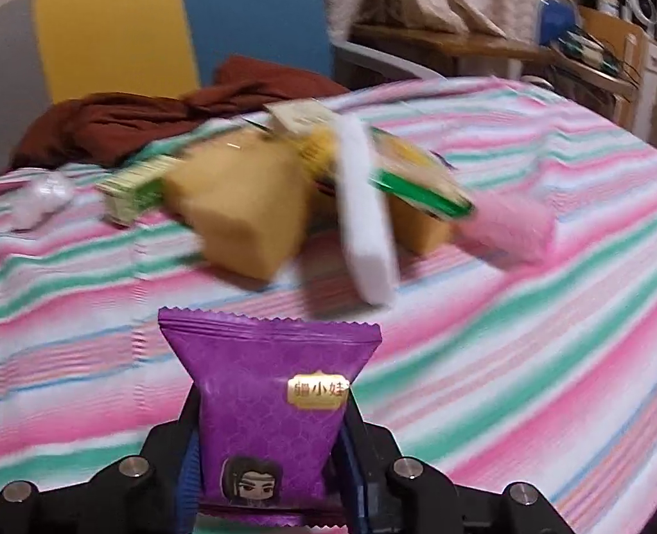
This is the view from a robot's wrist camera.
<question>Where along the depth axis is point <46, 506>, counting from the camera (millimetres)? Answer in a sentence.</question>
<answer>The distance from the camera to point <46, 506> is 53 mm.</answer>
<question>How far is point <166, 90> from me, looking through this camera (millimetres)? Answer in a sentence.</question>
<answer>Measured from the camera, point <166, 90> is 857 mm away.</answer>
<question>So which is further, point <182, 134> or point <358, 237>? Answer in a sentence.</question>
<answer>Of point <182, 134> and point <358, 237>, the more distant from the viewpoint is point <182, 134>.</answer>
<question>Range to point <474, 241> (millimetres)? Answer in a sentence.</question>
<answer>Point <474, 241> sits 267 mm from the camera.</answer>
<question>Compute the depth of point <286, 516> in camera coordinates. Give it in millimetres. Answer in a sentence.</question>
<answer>From the viewpoint of this photo, point <286, 516> is 88 mm away.</answer>
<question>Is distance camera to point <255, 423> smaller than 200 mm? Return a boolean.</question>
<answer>True</answer>
